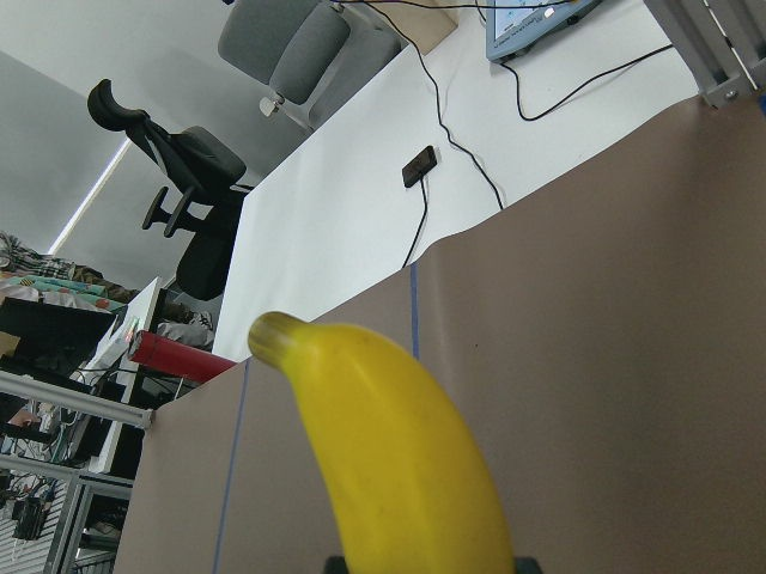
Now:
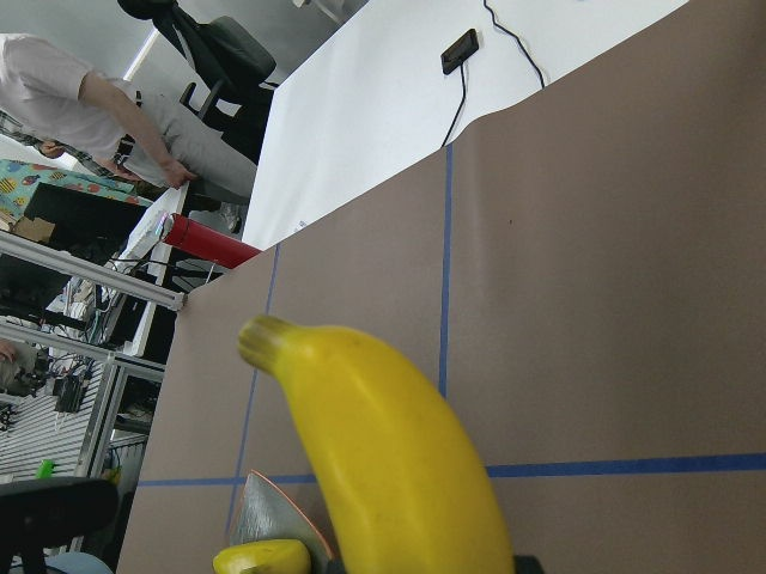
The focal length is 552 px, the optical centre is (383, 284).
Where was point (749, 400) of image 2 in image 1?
[729, 544]
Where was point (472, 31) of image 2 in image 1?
[429, 148]
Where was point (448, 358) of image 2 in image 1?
hidden
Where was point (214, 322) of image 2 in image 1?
[183, 442]
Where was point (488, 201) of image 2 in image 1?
[454, 323]
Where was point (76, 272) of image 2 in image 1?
[36, 395]
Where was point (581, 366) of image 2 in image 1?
[558, 503]
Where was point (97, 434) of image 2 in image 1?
[58, 565]
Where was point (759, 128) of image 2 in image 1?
[703, 260]
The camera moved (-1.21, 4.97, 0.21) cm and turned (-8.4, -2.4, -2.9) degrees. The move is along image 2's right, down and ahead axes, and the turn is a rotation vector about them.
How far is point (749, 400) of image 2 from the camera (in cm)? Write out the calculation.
In image 1: (729, 544)
Lens distortion: small
With the camera's turn undone = (729, 544) rotated by (8.4, 2.4, 2.9) degrees = (729, 473)
Parallax in y = 473 - 400 = 73 px
Pixels from centre = 473 - 284 = 189 px
Depth = (focal length * move down - pixels from centre * move ahead) / parallax = (552 * 4.97 - 189 * 0.21) / 73 = (2743.44 - 39.69) / 73 = 2703.75 / 73 = 37.0 cm
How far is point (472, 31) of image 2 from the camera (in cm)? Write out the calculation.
In image 1: (429, 148)
Lens distortion: small
With the camera's turn undone = (429, 148) rotated by (8.4, 2.4, 2.9) degrees = (465, 61)
Parallax in y = 61 - 31 = 30 px
Pixels from centre = 61 - 284 = -223 px
Depth = (focal length * move down - pixels from centre * move ahead) / parallax = (552 * 4.97 - (-223) * 0.21) / 30 = (2743.44 - (-46.83)) / 30 = 2790.27 / 30 = 93.0 cm
